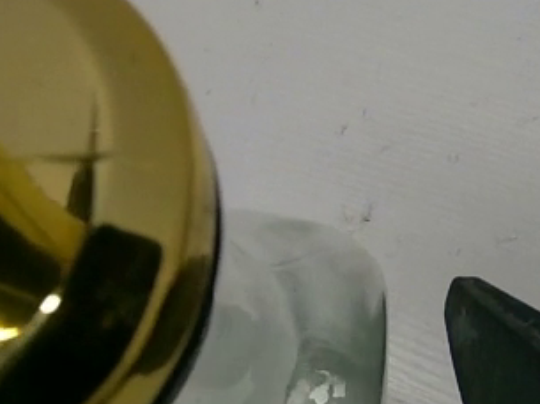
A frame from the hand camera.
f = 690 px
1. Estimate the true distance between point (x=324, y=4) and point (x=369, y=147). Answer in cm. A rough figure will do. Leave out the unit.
8
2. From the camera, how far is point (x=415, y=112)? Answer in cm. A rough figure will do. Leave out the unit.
32
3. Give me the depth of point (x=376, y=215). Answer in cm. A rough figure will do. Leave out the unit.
30
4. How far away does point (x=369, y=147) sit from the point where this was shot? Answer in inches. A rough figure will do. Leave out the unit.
12
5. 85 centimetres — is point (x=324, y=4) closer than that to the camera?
yep
